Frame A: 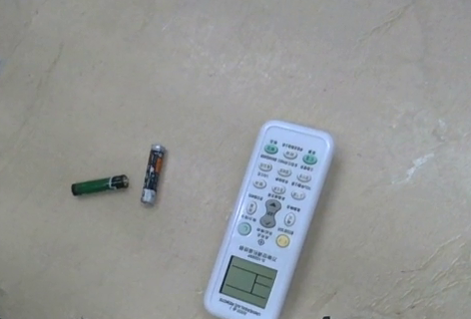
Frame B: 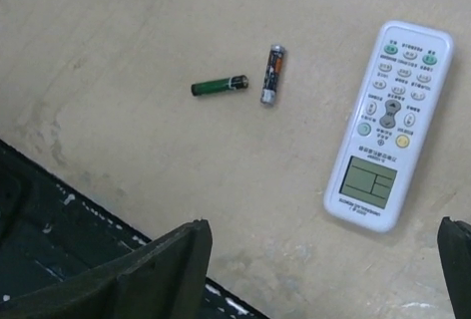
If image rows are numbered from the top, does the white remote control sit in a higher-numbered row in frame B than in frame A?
No.

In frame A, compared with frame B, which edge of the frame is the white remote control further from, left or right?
Right.

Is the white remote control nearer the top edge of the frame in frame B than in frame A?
Yes.

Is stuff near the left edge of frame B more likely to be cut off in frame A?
Yes.

